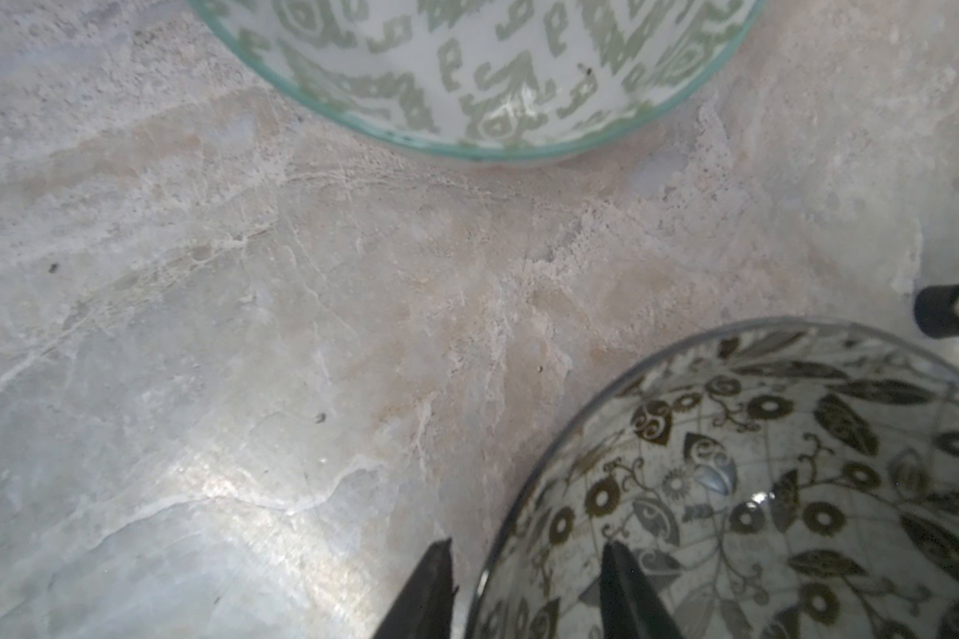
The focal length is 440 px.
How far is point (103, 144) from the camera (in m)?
0.121
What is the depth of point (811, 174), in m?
0.143
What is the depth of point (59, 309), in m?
0.116
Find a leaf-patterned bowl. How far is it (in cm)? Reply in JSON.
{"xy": [478, 36], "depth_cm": 12.7}
